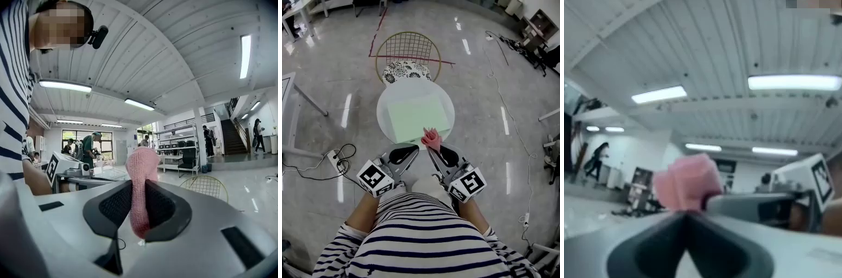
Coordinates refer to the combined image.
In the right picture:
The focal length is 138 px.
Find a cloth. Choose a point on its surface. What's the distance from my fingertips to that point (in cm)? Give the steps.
Where the fingertips would meet: pixel (693, 207), depth ~ 11.0 cm
Cloth: pixel (687, 182), depth ~ 14.0 cm
Ahead = object depth - fingertip depth = 14.0 - 11.0 = 3.0 cm
Right of the fingertips ~ -0.4 cm
Down from the fingertips ~ -1.3 cm
Distance = sqrt(ahead**2 + right**2 + down**2) = sqrt(3.0**2 + (-0.4)**2 + (-1.3)**2) = 3.3 cm
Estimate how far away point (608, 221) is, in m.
2.28
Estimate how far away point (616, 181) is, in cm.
457.3
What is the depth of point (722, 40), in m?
1.51
